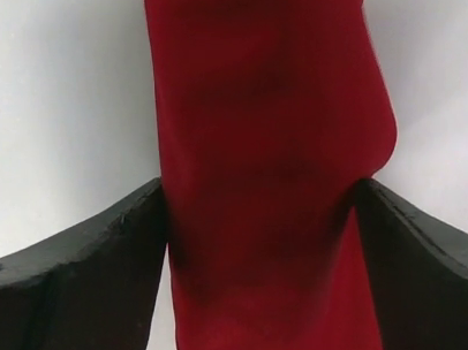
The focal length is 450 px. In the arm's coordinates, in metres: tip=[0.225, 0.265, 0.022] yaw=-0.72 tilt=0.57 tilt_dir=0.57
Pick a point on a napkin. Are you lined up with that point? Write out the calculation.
Napkin: at (249, 63)
Spot straight below the gripper: (262, 186)
Gap right in the picture: about -0.006 m
Gap up in the picture: about 0.045 m
Picture right, in the arm's axes = (cos(yaw), sin(yaw)) = (cos(-0.72), sin(-0.72)) = (0.752, -0.659)
Picture up, in the arm's axes = (-sin(yaw), cos(yaw)) = (0.659, 0.752)
Move = gap right * picture right + gap up * picture up = -0.006 * (0.752, -0.659) + 0.045 * (0.659, 0.752) = (0.025, 0.038) m
Target = tip + move = (0.225, 0.265) + (0.025, 0.038) = (0.250, 0.303) m
Distance to move = sqrt(0.025^2 + 0.038^2) = 0.045 m
Lined up (within 0.02 m)? 0.045 >= 0.02, so no
